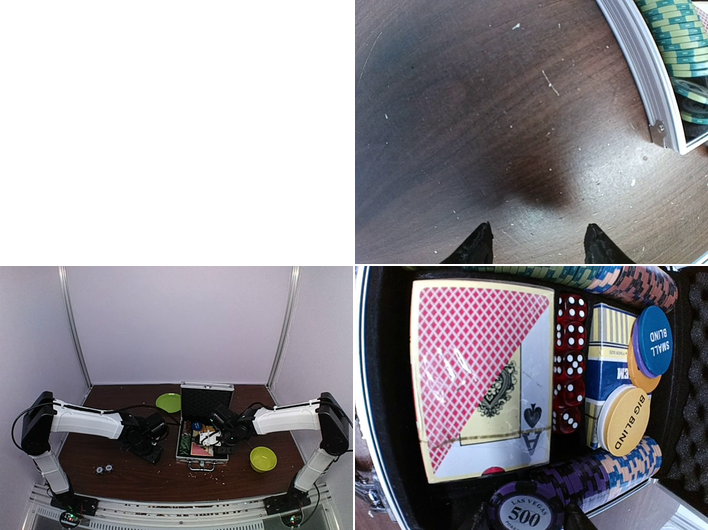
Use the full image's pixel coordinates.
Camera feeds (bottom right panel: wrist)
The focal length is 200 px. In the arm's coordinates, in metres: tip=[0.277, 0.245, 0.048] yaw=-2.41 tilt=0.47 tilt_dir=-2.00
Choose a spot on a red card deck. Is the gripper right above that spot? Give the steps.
Red card deck: pixel (482, 378)
Spot straight below the gripper: (526, 511)
Offset right in the picture ≈ -0.014 m
Offset up in the picture ≈ 0.067 m
Picture right, in the arm's axes = (cos(yaw), sin(yaw)) = (cos(-2.41), sin(-2.41)) = (-0.744, -0.668)
Picture up, in the arm's axes = (-sin(yaw), cos(yaw)) = (0.668, -0.744)
Move = offset right · picture right + offset up · picture up = -0.014 · (-0.744, -0.668) + 0.067 · (0.668, -0.744) = (0.055, -0.040) m
Goal = tip + move = (0.277, 0.245) + (0.055, -0.040) = (0.332, 0.205) m
Length of the move = √(0.055² + (-0.040)²) = 0.068 m
Lined up (within 0.02 m)? 0.068 ≥ 0.02, so no
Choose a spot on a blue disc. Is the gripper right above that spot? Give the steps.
Blue disc: pixel (655, 338)
Spot straight below the gripper: (526, 511)
Offset right in the picture ≈ 0.094 m
Offset up in the picture ≈ 0.090 m
Picture right, in the arm's axes = (cos(yaw), sin(yaw)) = (cos(-2.41), sin(-2.41)) = (-0.744, -0.668)
Picture up, in the arm's axes = (-sin(yaw), cos(yaw)) = (0.668, -0.744)
Move = offset right · picture right + offset up · picture up = 0.094 · (-0.744, -0.668) + 0.090 · (0.668, -0.744) = (-0.010, -0.130) m
Goal = tip + move = (0.277, 0.245) + (-0.010, -0.130) = (0.267, 0.115) m
Length of the move = √((-0.010)² + (-0.130)²) = 0.130 m
Lined up (within 0.02 m)? 0.130 ≥ 0.02, so no
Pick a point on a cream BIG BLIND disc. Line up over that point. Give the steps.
Cream BIG BLIND disc: pixel (624, 420)
Spot straight below the gripper: (526, 511)
Offset right in the picture ≈ 0.070 m
Offset up in the picture ≈ 0.037 m
Picture right, in the arm's axes = (cos(yaw), sin(yaw)) = (cos(-2.41), sin(-2.41)) = (-0.744, -0.668)
Picture up, in the arm's axes = (-sin(yaw), cos(yaw)) = (0.668, -0.744)
Move = offset right · picture right + offset up · picture up = 0.070 · (-0.744, -0.668) + 0.037 · (0.668, -0.744) = (-0.027, -0.074) m
Goal = tip + move = (0.277, 0.245) + (-0.027, -0.074) = (0.250, 0.171) m
Length of the move = √((-0.027)² + (-0.074)²) = 0.079 m
Lined up before moving (within 0.02 m)? 0.079 ≥ 0.02, so no
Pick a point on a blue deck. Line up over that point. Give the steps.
Blue deck: pixel (611, 365)
Spot straight below the gripper: (526, 511)
Offset right in the picture ≈ 0.062 m
Offset up in the picture ≈ 0.071 m
Picture right, in the arm's axes = (cos(yaw), sin(yaw)) = (cos(-2.41), sin(-2.41)) = (-0.744, -0.668)
Picture up, in the arm's axes = (-sin(yaw), cos(yaw)) = (0.668, -0.744)
Move = offset right · picture right + offset up · picture up = 0.062 · (-0.744, -0.668) + 0.071 · (0.668, -0.744) = (0.001, -0.094) m
Goal = tip + move = (0.277, 0.245) + (0.001, -0.094) = (0.278, 0.151) m
Length of the move = √(0.001² + (-0.094)²) = 0.094 m
Lined up before moving (within 0.02 m)? 0.094 ≥ 0.02, so no
